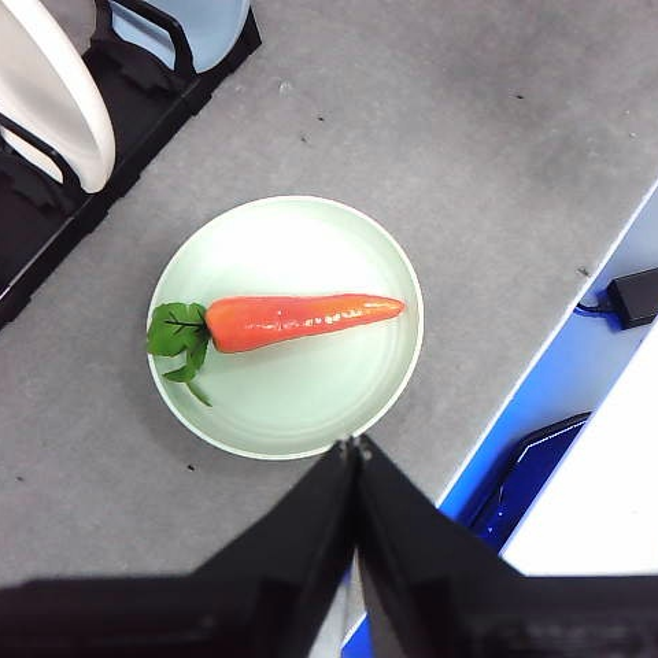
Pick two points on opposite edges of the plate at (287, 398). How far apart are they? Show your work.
Physical span ≈ 20.1 cm
Opposite edges: (286, 196), (286, 458)
Span in pixels = 458 - 196 = 262 px
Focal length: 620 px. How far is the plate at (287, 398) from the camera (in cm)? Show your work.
Distance = focal length · physical span / span in pixels = 620 · 20.1 / 262 = 47.6 cm
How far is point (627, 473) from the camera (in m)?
0.37
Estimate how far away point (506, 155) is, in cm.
49.9
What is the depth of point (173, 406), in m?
0.43
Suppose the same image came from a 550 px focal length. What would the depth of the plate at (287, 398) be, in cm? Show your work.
Distance = focal length · physical span / span in pixels = 550 · 20.1 / 262 = 42.2 cm
